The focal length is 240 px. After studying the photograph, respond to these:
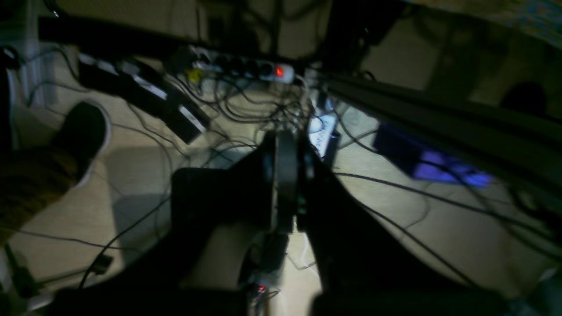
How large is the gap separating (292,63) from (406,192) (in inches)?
21.05

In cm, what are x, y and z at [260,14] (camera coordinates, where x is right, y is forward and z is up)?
(-5.5, 53.6, 32.9)

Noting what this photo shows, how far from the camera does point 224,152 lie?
26.16 inches

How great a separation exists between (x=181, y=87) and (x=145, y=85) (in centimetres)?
8.0

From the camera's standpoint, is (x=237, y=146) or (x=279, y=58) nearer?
(x=279, y=58)

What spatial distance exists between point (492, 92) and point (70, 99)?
107.1 cm

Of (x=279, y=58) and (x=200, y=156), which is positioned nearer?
(x=279, y=58)

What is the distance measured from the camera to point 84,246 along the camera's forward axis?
74.8 cm

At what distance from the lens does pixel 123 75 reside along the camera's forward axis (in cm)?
55.4

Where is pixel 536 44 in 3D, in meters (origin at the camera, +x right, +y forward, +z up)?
(0.627, 0.581, 0.289)

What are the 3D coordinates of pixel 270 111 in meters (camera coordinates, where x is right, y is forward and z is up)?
(-0.039, 0.627, 0.127)

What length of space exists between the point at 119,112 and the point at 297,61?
464 mm

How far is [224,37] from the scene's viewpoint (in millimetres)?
548

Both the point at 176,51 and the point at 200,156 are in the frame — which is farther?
the point at 200,156

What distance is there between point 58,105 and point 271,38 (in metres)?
0.542

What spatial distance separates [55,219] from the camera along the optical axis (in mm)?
702

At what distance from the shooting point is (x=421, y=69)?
0.590 m

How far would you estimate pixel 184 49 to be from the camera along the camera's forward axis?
55.0cm

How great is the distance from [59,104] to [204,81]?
1.168 feet

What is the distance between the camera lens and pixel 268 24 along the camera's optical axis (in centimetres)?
54.5

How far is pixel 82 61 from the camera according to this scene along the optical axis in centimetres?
53.8
